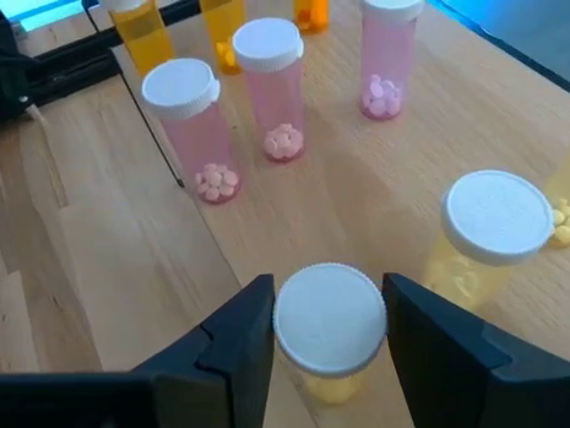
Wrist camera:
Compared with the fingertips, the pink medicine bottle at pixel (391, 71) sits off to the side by 34 mm to the right.
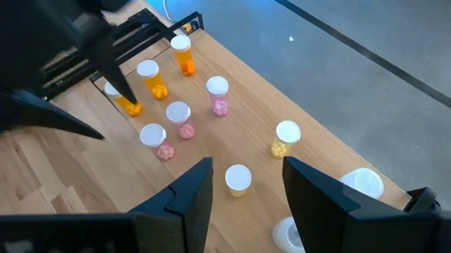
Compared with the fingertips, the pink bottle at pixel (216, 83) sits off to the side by 27 mm to the left.
